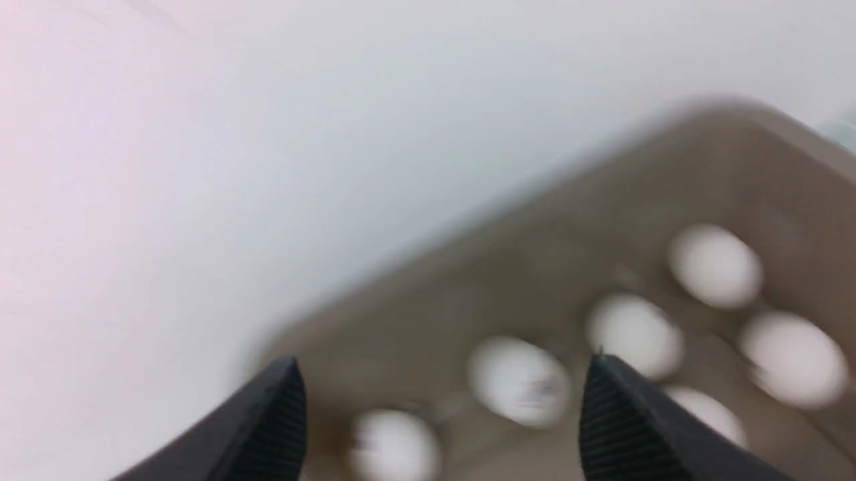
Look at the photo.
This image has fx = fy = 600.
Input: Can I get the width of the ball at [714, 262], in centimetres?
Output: 5.6 centimetres
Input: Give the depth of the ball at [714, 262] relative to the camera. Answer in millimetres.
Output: 349 millimetres
